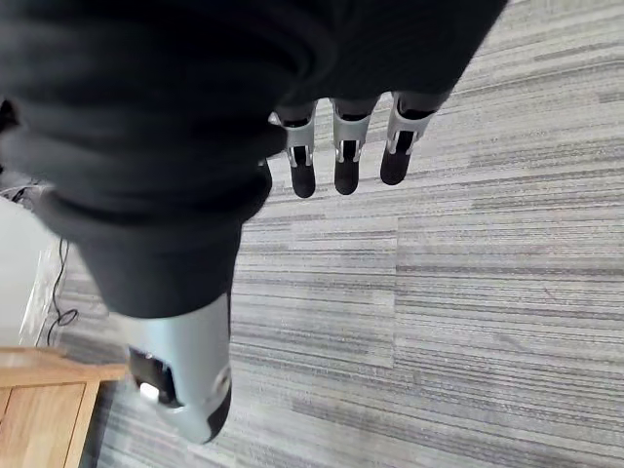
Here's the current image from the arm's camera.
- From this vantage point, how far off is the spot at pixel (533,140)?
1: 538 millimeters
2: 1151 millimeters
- 1
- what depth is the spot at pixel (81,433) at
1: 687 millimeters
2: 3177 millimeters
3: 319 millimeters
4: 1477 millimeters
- 1
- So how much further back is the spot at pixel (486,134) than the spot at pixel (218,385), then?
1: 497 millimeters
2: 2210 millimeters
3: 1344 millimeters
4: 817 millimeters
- 1
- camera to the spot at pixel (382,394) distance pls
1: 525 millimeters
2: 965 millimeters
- 1
